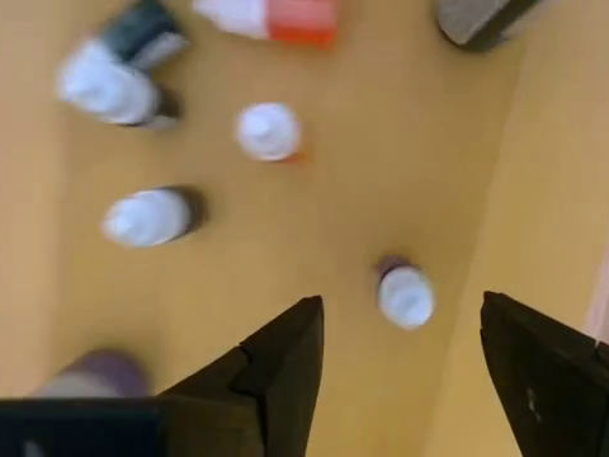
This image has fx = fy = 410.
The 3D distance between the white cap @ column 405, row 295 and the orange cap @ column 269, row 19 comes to 10 centimetres.
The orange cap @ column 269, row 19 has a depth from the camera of 14 centimetres.
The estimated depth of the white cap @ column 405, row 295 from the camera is 14 centimetres.
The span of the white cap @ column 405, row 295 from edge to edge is 2 centimetres.
